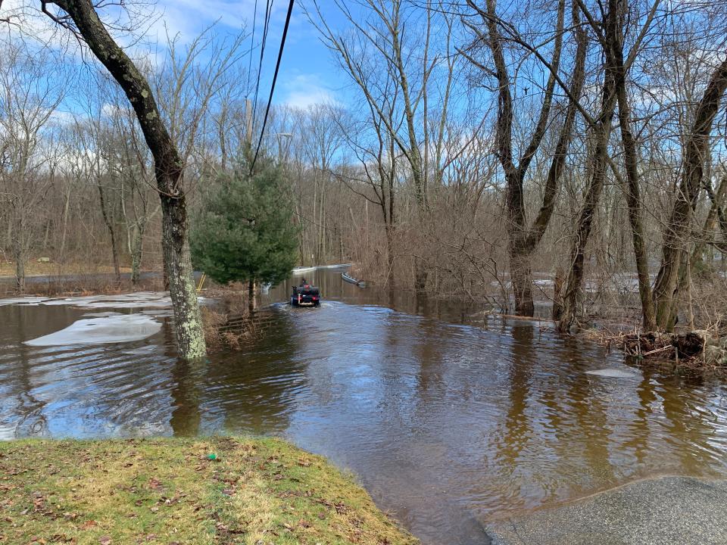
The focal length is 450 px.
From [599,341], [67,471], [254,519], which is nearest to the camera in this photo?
[254,519]

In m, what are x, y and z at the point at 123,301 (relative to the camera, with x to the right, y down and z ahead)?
(-11.06, 1.35, 20.56)

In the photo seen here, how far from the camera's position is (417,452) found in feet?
18.5

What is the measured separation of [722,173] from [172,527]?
13.5 metres

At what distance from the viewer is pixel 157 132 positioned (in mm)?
8586

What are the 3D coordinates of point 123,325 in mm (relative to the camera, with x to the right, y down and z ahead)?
(-7680, 1711, 14273)

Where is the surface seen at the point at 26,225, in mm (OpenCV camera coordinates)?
(-18378, -2578, 24266)

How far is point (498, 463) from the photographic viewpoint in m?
5.34

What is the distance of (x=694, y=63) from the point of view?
9922 mm

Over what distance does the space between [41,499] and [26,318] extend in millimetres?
15548

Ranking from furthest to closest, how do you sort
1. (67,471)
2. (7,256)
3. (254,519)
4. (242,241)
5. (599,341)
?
1. (7,256)
2. (242,241)
3. (599,341)
4. (67,471)
5. (254,519)

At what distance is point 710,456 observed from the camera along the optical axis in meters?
5.43

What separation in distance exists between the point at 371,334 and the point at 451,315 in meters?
5.24

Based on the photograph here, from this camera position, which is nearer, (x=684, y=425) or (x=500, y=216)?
(x=684, y=425)

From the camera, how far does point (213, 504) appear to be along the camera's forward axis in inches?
140

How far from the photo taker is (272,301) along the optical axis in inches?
846

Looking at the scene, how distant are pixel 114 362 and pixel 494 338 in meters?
9.91

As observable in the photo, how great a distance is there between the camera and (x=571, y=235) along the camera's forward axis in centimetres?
1330

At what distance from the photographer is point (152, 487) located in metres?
3.81

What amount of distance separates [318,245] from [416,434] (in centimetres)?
5384

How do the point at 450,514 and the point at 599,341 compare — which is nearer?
the point at 450,514

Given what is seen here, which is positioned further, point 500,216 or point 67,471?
point 500,216

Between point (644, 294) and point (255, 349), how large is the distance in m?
9.95
